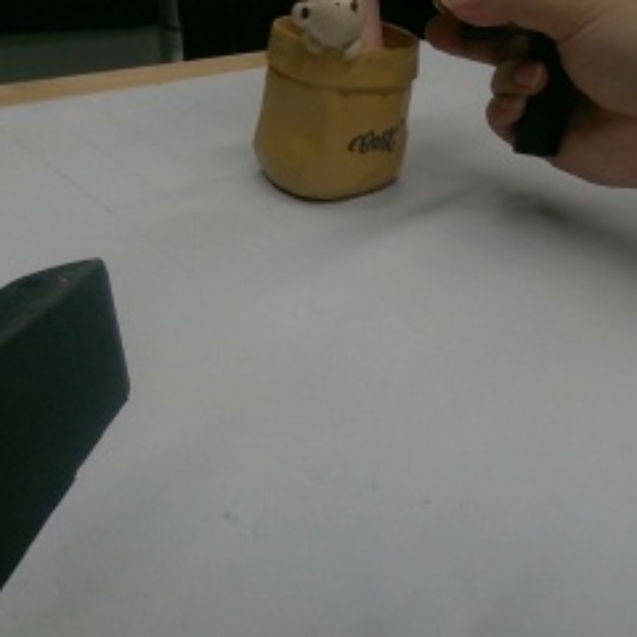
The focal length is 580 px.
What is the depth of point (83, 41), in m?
1.559
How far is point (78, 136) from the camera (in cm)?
33.8
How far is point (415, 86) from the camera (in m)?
0.500
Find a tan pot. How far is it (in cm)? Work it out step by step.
Location: (330, 136)
Opposite edges: (263, 99), (405, 120)
Apparent span = √((405 − 263)² + (120 − 99)²) = 144 px
True span ≈ 7.3 cm
Distance from the camera = focal length × true span ÷ apparent span = 580 × 7.3 ÷ 144 = 29.4 cm
